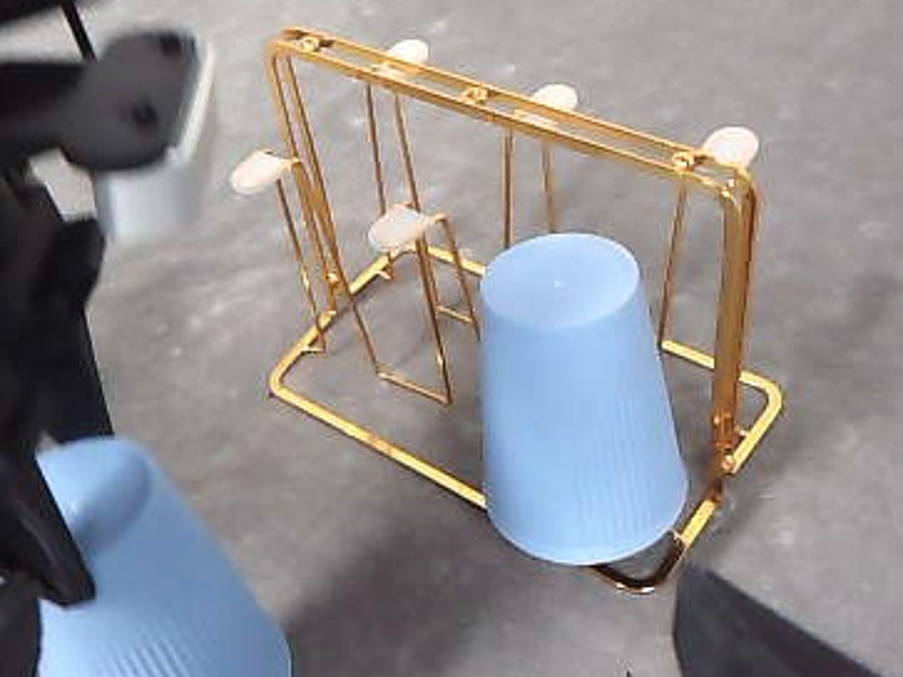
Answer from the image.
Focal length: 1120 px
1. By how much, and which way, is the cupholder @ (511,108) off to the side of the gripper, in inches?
Right: 2.4 in.
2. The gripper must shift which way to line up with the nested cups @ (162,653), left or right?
Left.
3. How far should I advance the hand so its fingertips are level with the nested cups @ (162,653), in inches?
7.5 in.
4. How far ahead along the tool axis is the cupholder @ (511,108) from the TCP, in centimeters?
33.1 cm.
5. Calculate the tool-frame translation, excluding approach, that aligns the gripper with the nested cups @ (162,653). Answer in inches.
Left: 2.4 in, down: 5.9 in.
